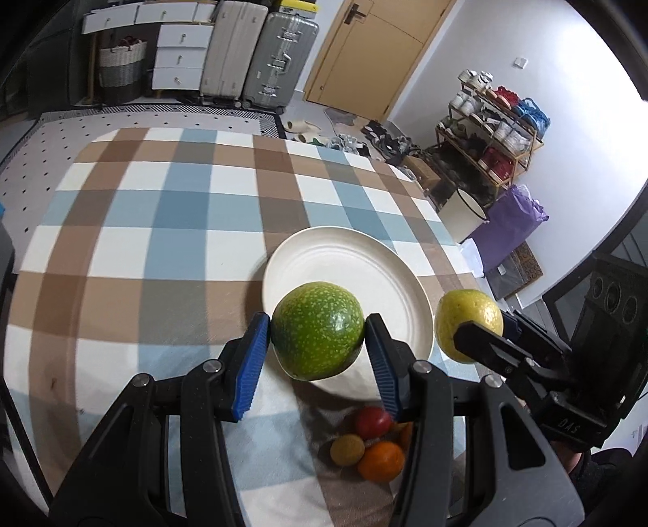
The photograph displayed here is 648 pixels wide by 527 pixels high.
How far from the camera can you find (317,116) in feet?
5.95

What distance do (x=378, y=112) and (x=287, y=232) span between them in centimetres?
252.3

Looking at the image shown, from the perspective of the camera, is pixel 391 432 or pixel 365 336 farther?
pixel 391 432

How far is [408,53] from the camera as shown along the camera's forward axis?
1.68 metres

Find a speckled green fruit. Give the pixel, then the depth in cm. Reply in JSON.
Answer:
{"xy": [317, 330], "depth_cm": 10.3}

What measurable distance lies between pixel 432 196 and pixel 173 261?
1698 mm

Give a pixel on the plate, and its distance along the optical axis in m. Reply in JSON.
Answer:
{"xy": [348, 259], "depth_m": 0.300}

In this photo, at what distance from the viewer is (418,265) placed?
36.2 centimetres

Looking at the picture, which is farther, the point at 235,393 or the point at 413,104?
the point at 413,104

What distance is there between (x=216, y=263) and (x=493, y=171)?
1545 mm

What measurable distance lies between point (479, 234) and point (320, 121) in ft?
4.60

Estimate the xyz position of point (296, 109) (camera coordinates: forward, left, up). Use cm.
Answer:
(176.0, 17.3, 115.7)

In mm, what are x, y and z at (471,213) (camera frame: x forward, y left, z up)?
(1108, -797, 206)

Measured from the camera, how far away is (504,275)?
121.1 cm

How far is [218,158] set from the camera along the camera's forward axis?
33.9cm

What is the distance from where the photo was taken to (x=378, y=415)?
176mm

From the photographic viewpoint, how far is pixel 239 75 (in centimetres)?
126.3

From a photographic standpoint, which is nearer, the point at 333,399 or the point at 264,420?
the point at 264,420

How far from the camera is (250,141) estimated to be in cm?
40.1
